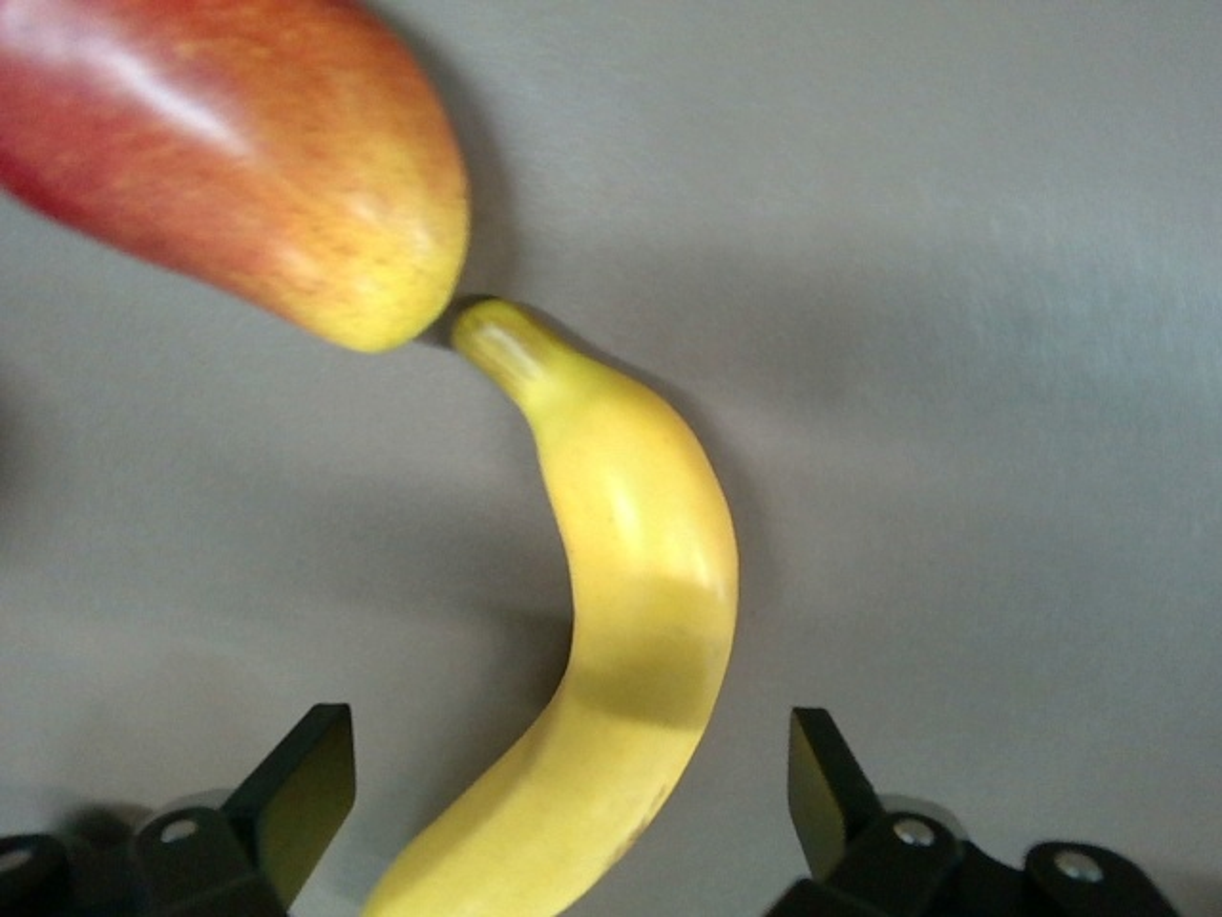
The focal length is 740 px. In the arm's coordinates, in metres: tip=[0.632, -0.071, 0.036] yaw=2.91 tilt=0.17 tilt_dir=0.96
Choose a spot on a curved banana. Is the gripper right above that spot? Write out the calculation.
Curved banana: pixel (623, 648)
Spot straight below the gripper: (572, 738)
Offset right in the picture ≈ 0.011 m
Offset up in the picture ≈ 0.022 m
Picture right, in the arm's axes = (cos(yaw), sin(yaw)) = (cos(2.91), sin(2.91)) = (-0.973, 0.230)
Picture up, in the arm's axes = (-sin(yaw), cos(yaw)) = (-0.230, -0.973)
Move = offset right × picture right + offset up × picture up = 0.011 × (-0.973, 0.230) + 0.022 × (-0.230, -0.973) = (-0.016, -0.019) m
Goal = tip + move = (0.632, -0.071) + (-0.016, -0.019) = (0.616, -0.090) m
Distance to move = √((-0.016)² + (-0.019)²) = 0.025 m
Lined up (within 0.02 m)? 0.025 ≥ 0.02, so no
